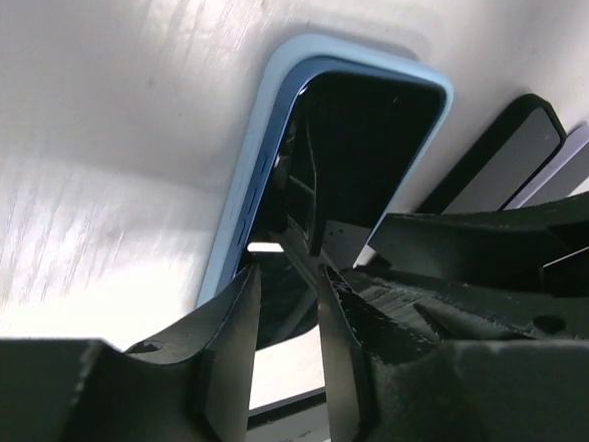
measured depth of the spot at pixel (x=549, y=179): 274 mm
viewer distance to the spot at pixel (x=349, y=361): 64 mm
viewer distance to the spot at pixel (x=441, y=319): 142 mm
distance from the spot at pixel (x=238, y=19) to the spot at pixel (x=349, y=361): 90 mm
